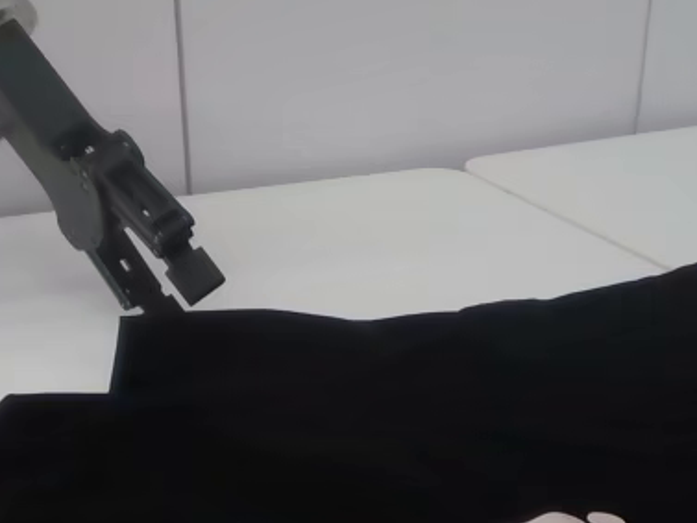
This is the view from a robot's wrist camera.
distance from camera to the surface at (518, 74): 898 mm
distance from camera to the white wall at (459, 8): 856 mm
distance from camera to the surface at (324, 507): 410 mm
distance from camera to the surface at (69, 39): 747 mm
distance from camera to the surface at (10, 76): 519 mm
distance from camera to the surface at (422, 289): 630 mm
